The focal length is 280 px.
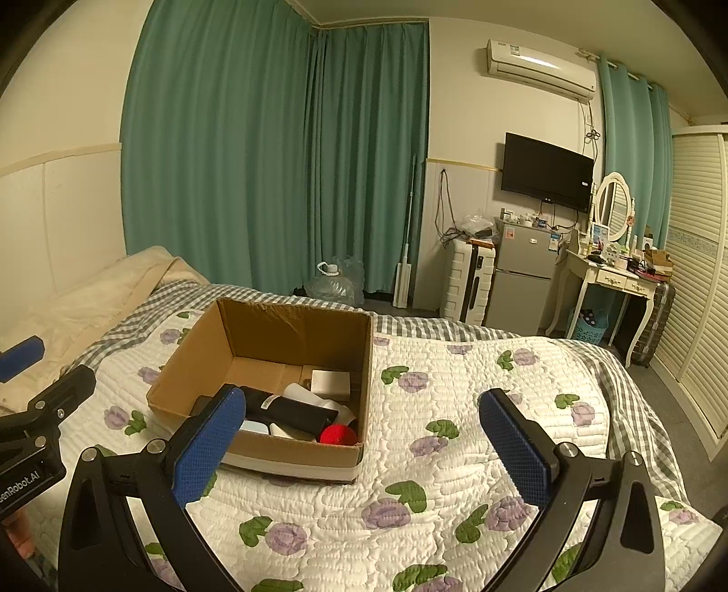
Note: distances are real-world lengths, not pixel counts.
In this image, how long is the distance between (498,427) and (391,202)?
2.177m

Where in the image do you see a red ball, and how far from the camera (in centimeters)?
(337, 435), 24.8 centimeters

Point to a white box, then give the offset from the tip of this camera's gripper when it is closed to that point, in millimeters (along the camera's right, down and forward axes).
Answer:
(331, 382), offset (-44, 65, 236)

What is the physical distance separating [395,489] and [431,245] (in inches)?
78.34

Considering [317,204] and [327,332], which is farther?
[317,204]

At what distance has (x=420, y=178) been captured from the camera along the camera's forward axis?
1912 millimetres

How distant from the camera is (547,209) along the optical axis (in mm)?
1655

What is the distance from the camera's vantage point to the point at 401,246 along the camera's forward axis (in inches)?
85.62

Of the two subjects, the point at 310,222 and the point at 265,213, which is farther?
the point at 310,222

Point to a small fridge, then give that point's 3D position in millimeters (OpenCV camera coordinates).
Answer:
[523, 278], at (1005, -177, 1561)

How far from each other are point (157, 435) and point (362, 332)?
0.317 m

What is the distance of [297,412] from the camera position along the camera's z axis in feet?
0.954

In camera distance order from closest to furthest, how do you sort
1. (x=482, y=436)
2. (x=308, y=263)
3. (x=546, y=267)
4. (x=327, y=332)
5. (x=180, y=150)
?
(x=482, y=436), (x=327, y=332), (x=180, y=150), (x=546, y=267), (x=308, y=263)

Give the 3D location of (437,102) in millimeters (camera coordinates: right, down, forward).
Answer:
(554, -1518, 1643)

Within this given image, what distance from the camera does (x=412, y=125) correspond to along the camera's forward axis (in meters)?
1.802

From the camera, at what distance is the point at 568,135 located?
4.554 ft

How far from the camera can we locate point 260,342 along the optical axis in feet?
1.287

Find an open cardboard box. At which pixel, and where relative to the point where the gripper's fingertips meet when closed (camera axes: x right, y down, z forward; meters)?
(191, 364), offset (-0.211, 0.035, 0.162)

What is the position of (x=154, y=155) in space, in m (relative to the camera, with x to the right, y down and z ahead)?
(-0.869, -0.623, 0.796)

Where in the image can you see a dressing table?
[614,273]

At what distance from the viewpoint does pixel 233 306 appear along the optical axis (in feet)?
1.180

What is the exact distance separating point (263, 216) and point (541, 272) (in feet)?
5.905

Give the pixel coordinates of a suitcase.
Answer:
(468, 284)
